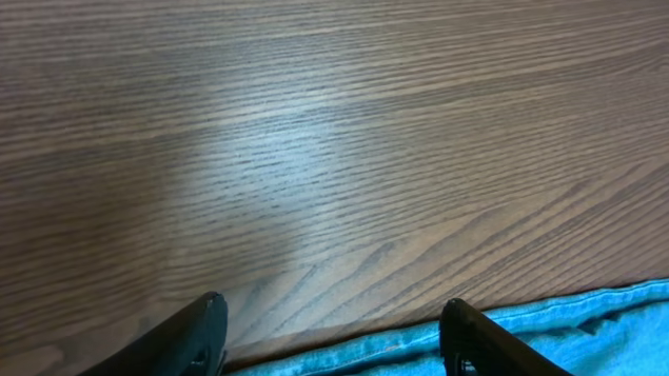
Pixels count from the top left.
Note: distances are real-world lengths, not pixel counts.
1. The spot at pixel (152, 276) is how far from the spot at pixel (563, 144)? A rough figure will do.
Looks like 12 inches.
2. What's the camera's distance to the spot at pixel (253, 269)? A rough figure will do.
I'd estimate 8 inches.
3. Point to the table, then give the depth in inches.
(313, 157), 8 inches
